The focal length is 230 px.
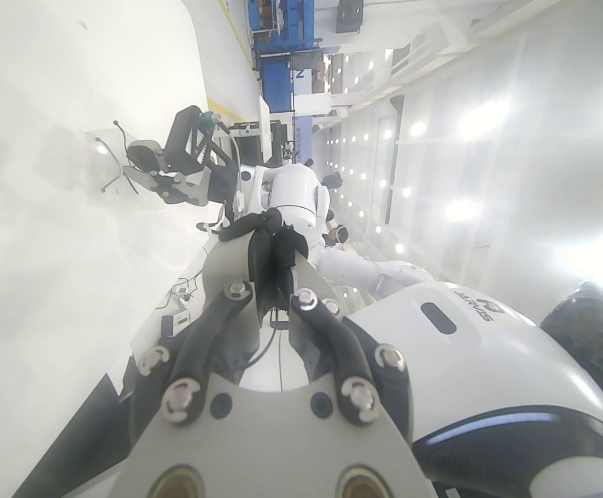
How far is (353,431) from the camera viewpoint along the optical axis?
6.0 cm

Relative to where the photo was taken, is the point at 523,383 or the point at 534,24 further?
the point at 534,24

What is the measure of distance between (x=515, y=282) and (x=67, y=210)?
17.567ft

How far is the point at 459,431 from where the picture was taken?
1.054ft

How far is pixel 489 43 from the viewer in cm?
394.6

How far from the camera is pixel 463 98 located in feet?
14.365

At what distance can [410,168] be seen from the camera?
552.2 centimetres

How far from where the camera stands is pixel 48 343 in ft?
0.708

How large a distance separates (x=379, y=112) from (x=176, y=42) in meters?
6.578

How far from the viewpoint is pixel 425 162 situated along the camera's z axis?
5170 mm

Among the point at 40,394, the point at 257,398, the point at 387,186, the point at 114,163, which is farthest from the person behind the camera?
the point at 387,186

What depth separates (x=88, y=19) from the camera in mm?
267

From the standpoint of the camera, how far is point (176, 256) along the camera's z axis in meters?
0.485

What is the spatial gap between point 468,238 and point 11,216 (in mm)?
5557

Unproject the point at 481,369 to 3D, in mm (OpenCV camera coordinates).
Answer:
(227, 153, 335)

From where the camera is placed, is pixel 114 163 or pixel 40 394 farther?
pixel 114 163

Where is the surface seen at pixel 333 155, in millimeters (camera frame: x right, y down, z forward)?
(847, -2662, 6628)

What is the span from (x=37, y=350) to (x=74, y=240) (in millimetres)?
115

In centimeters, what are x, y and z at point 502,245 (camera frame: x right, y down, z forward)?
(323.2, -8.1, 420.1)

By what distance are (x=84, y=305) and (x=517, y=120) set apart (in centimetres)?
530.7

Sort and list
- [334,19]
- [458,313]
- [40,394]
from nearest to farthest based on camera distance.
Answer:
[40,394] → [458,313] → [334,19]

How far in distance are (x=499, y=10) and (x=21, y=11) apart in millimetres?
5849

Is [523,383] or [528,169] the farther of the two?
[528,169]
